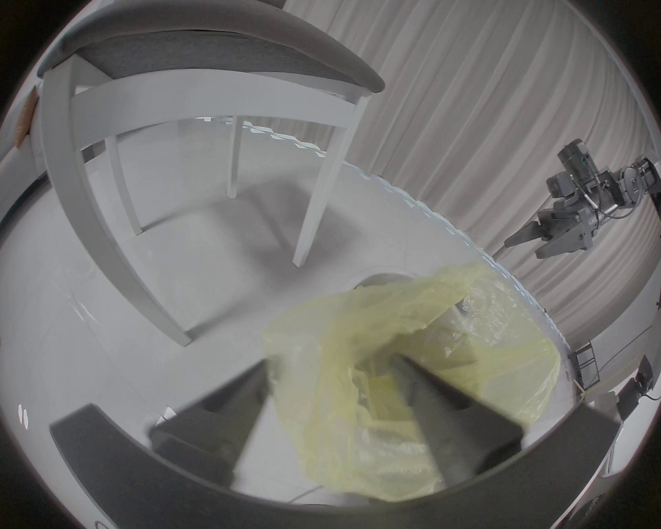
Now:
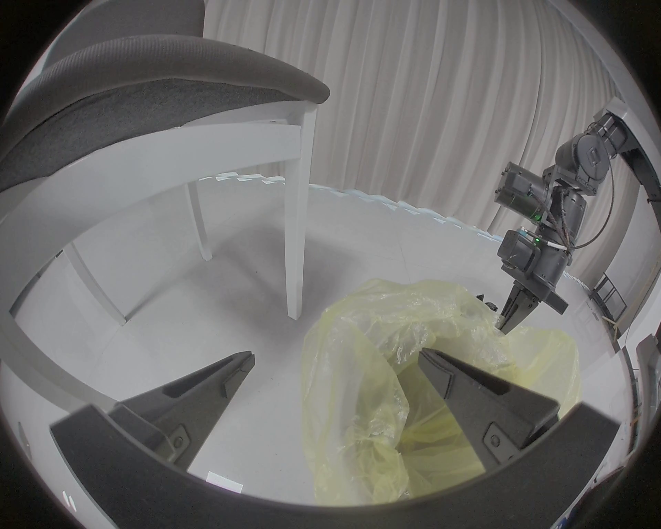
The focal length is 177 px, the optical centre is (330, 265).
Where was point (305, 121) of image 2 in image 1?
[359, 102]
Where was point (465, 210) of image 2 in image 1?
[478, 230]
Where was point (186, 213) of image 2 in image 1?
[218, 153]
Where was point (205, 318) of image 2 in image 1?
[218, 245]
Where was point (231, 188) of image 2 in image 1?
[265, 142]
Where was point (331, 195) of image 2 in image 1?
[357, 175]
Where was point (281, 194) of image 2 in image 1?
[310, 161]
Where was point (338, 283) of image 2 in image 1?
[342, 250]
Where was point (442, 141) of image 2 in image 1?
[475, 158]
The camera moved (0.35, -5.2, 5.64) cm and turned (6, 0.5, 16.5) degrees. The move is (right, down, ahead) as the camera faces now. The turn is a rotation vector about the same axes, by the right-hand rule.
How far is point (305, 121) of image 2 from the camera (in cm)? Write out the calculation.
Same point in image 1: (359, 102)
Lens distortion: too large to triangulate
Depth by eye ≈ 16.8 cm
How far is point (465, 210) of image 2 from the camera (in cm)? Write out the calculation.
Same point in image 1: (478, 230)
Lens distortion: too large to triangulate
Depth by eye ≈ 109.8 cm
